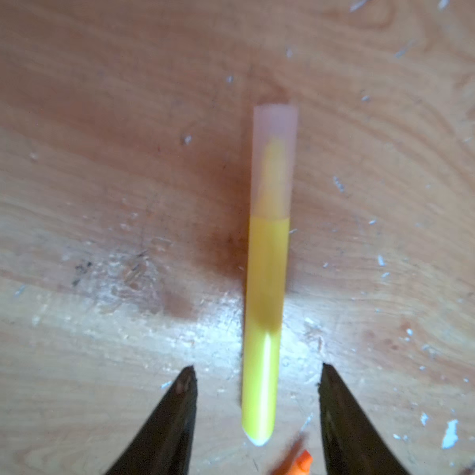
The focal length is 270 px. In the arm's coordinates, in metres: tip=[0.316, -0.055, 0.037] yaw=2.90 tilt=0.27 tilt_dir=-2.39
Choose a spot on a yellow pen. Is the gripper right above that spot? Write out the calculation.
Yellow pen: at (272, 266)
Where the gripper would land: (244, 348)
Gap right in the image ≈ 0.011 m
Gap up in the image ≈ 0.035 m
Image right, in the arm's axes = (cos(yaw), sin(yaw)) = (cos(2.90), sin(2.90)) = (-0.971, 0.239)
Image up, in the arm's axes = (-sin(yaw), cos(yaw)) = (-0.239, -0.971)
Move = gap right × image right + gap up × image up = 0.011 × (-0.971, 0.239) + 0.035 × (-0.239, -0.971) = (-0.019, -0.031) m
New position = tip + move = (0.316, -0.055) + (-0.019, -0.031) = (0.297, -0.086) m
Distance to move = √((-0.019)² + (-0.031)²) = 0.036 m
Lined up (within 0.02 m)? 0.036 ≥ 0.02, so no
